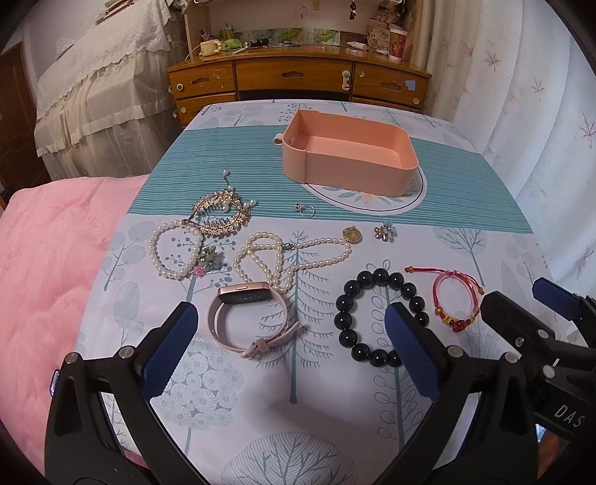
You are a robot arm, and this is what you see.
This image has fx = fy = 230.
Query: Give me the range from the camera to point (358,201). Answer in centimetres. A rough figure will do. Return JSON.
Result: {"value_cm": 27}
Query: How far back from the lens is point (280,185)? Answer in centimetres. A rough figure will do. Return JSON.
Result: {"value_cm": 29}
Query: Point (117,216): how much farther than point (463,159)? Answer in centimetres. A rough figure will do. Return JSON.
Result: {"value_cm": 8}
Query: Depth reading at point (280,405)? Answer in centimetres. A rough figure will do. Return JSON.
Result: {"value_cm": 14}
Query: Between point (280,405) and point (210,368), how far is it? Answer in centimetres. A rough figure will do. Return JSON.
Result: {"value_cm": 6}
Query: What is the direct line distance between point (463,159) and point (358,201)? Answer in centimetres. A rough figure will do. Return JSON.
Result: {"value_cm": 31}
